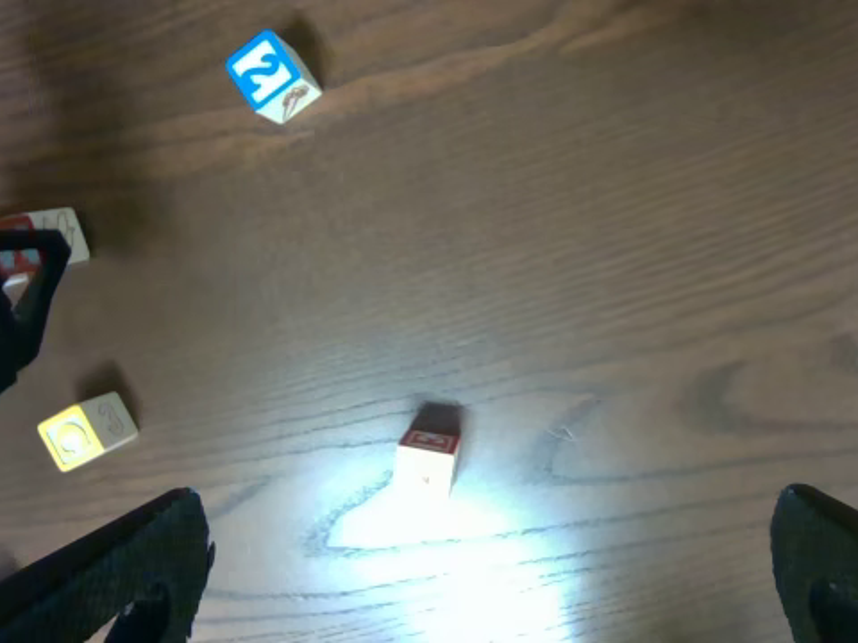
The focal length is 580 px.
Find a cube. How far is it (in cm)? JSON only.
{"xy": [428, 449], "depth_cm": 30.0}
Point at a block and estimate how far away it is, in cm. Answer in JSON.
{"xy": [269, 72], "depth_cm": 28.1}
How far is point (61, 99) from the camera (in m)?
0.324
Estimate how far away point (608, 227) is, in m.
0.305
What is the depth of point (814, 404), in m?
0.306
